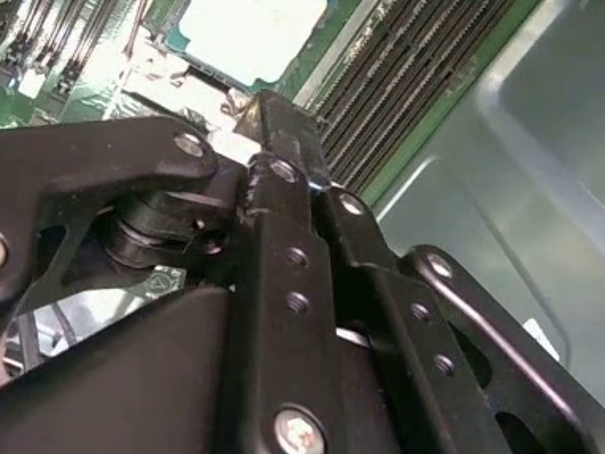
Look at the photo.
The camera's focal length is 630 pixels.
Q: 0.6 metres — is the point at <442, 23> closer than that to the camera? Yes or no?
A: Yes.
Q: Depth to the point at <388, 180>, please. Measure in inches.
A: About 10.8 inches.
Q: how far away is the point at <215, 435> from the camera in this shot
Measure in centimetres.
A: About 6.6 centimetres.
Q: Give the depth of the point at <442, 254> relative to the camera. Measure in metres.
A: About 0.129 metres.
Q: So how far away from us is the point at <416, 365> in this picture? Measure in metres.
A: About 0.085 metres.
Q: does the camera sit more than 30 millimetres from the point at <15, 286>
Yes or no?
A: Yes.
